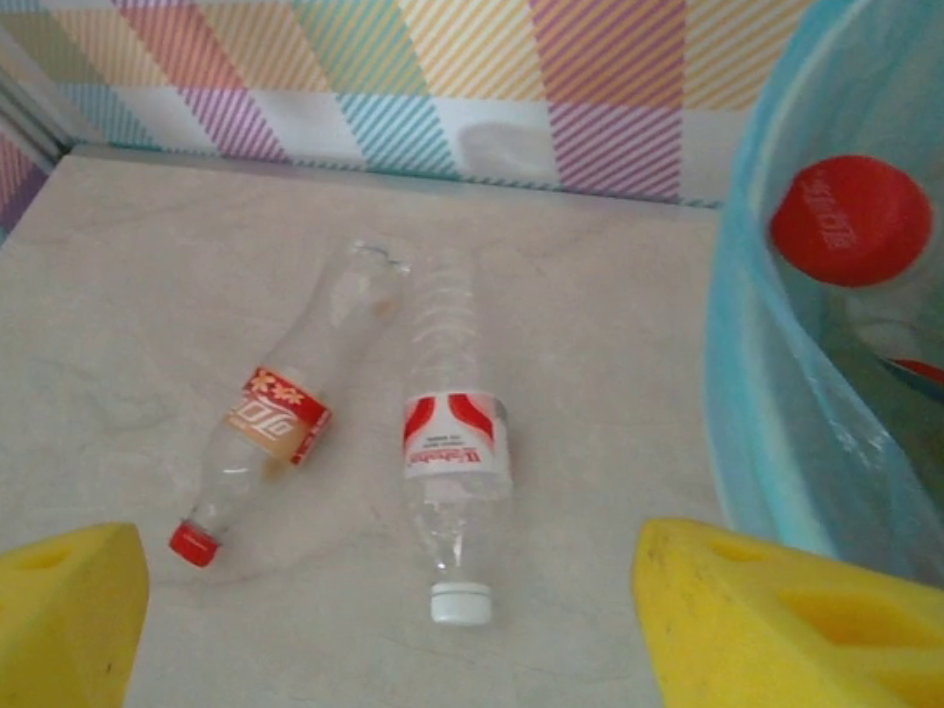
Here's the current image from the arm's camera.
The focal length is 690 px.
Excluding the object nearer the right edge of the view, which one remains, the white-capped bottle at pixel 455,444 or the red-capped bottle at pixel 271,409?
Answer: The red-capped bottle
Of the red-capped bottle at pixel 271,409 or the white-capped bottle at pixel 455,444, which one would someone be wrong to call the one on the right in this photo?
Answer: The red-capped bottle
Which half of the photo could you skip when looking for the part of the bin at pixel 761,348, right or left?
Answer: Left
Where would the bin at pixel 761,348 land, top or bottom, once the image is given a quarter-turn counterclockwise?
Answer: Top
